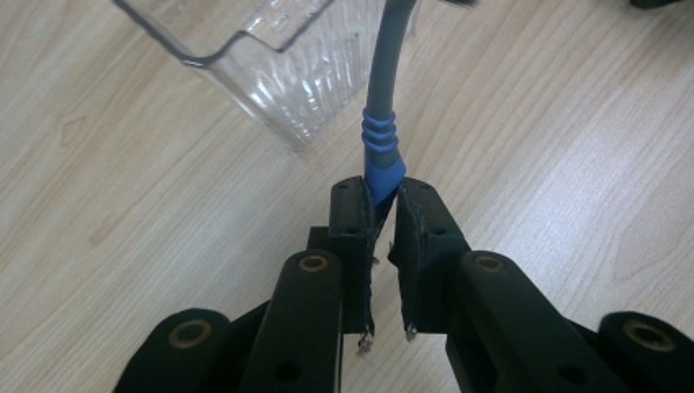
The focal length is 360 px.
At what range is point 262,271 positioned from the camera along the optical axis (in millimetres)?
186

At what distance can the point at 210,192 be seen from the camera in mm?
194

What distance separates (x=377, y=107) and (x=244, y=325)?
59 mm

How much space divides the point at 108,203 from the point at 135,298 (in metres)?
0.056

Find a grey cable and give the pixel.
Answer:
(382, 148)

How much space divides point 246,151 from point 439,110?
10.7 cm

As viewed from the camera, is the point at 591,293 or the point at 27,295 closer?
the point at 591,293

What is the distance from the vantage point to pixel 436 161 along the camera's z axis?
0.185 m

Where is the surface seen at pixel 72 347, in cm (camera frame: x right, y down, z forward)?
(-14.8, 8.2, 19.0)

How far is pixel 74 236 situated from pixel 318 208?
140 mm

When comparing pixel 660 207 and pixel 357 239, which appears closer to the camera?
pixel 357 239

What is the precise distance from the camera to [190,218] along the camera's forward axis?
0.193m

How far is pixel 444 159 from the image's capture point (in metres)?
0.185

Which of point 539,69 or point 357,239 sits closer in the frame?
point 357,239

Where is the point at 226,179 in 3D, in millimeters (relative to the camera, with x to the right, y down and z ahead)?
(-66, -10, 195)

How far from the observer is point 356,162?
0.189 m

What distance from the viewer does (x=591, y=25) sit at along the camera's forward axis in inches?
7.37

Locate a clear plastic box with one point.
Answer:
[277,74]

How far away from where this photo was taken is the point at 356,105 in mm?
193
